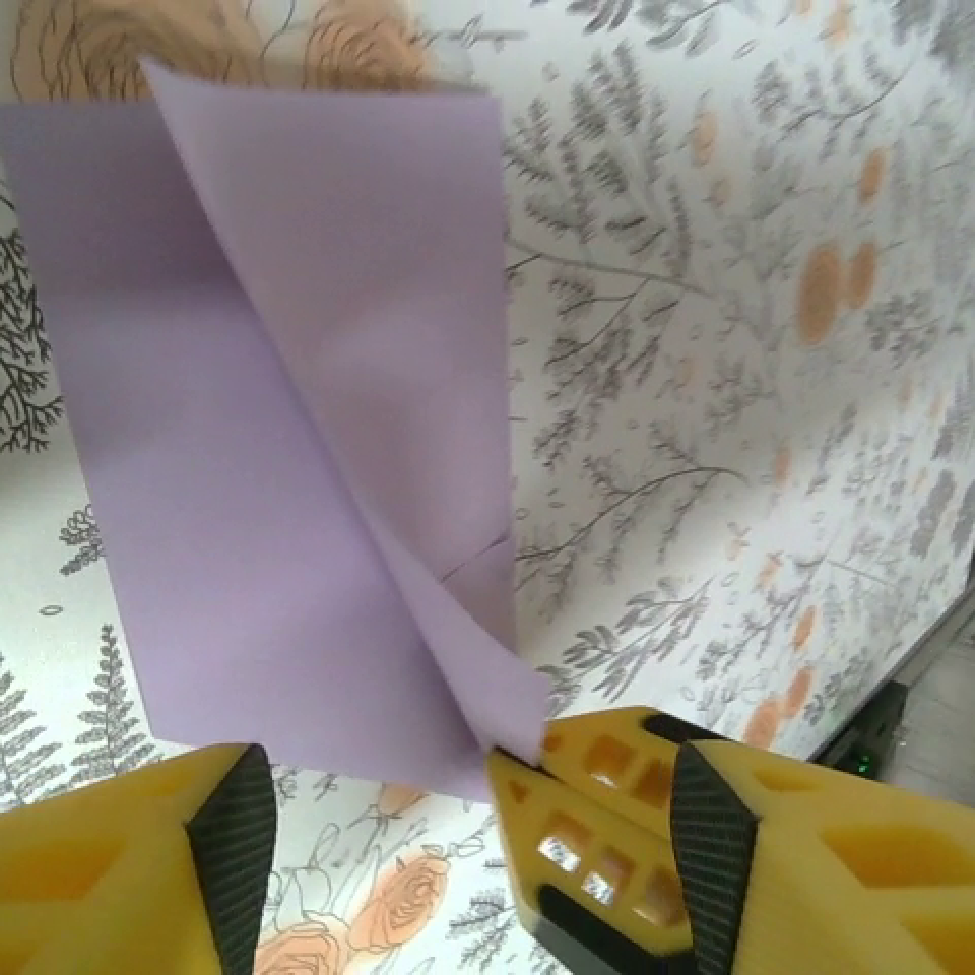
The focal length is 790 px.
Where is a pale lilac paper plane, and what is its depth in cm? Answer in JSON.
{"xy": [303, 529], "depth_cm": 16.0}
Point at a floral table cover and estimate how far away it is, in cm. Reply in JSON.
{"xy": [778, 202], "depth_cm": 26.5}
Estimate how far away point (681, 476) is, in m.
0.26
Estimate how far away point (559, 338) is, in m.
0.20
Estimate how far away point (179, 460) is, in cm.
13.8
